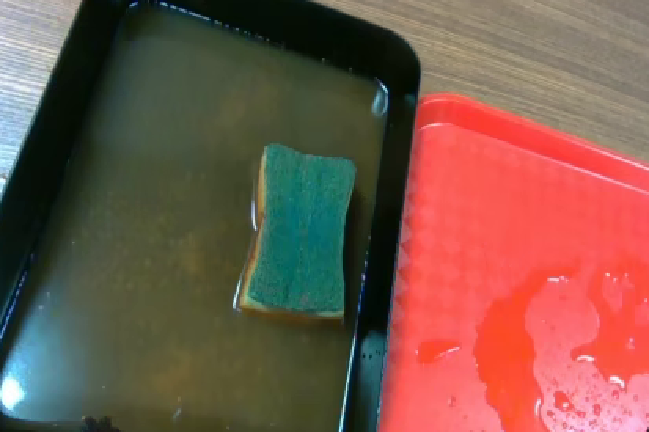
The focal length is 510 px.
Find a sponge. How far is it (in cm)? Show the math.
Pixel: (300, 231)
Edge pixels: (288, 314), (307, 154)
Size in the image = √((307 − 288)² + (314 − 154)²) = 161 px
Real size ≈ 9.0 cm
Distance from the camera = focal length × real size / size in the image = 510 × 9.0 / 161 = 28.5 cm
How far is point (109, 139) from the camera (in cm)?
28.0
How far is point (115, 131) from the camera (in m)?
0.282
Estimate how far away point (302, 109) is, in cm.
32.5
